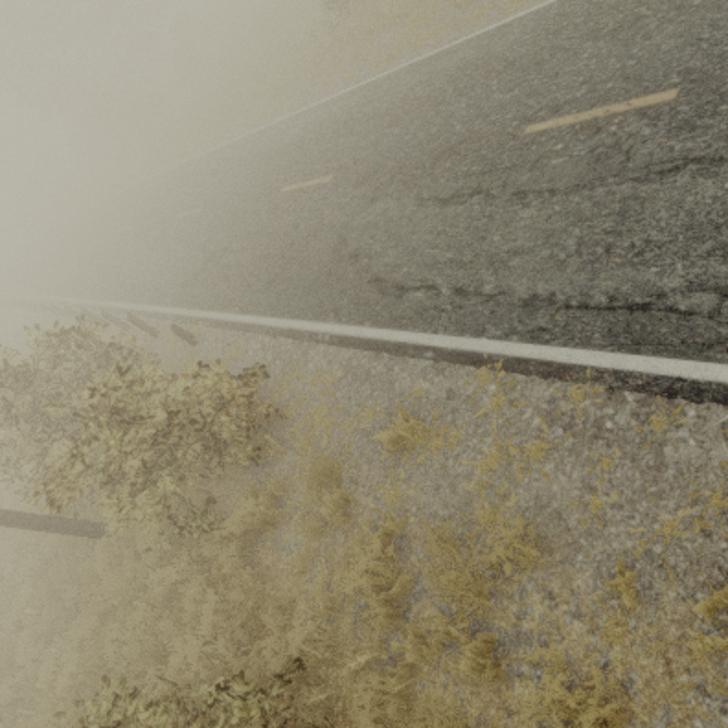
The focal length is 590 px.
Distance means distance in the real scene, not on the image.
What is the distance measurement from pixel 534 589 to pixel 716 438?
2098mm

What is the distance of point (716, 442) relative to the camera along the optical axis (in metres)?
5.28

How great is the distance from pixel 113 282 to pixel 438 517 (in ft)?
61.1

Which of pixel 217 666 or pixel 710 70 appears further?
pixel 217 666

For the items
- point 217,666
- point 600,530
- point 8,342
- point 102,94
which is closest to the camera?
point 600,530

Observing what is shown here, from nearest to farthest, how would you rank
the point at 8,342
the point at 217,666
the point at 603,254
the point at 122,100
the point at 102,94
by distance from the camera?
the point at 603,254 → the point at 217,666 → the point at 8,342 → the point at 122,100 → the point at 102,94

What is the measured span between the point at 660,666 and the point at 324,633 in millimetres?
3567

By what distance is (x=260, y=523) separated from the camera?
8605mm

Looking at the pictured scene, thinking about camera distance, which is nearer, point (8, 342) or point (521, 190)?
point (521, 190)

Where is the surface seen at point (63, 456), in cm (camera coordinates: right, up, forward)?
(-418, -123, 831)

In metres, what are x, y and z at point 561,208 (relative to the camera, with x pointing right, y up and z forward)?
(2.53, 2.03, 7.43)

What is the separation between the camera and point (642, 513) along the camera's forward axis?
5.46m

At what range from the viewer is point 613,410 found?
6.04 m

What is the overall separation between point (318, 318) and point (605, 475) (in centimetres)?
578

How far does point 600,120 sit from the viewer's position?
7.66 meters

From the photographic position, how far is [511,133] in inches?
350

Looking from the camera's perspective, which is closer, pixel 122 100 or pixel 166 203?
pixel 166 203

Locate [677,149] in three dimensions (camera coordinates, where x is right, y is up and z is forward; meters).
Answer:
(3.60, 2.49, 6.58)

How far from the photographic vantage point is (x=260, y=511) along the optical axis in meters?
8.60

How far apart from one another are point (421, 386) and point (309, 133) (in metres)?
10.1

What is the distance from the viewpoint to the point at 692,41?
7200 millimetres

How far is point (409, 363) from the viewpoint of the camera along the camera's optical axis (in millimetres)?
8392
